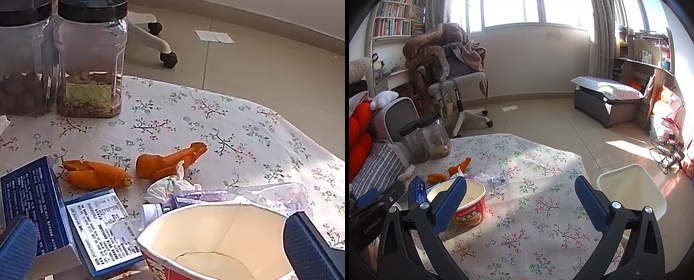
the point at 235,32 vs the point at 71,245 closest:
the point at 71,245
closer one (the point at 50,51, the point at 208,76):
the point at 50,51
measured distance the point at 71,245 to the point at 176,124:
275 millimetres
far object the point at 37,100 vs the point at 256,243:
the point at 37,100
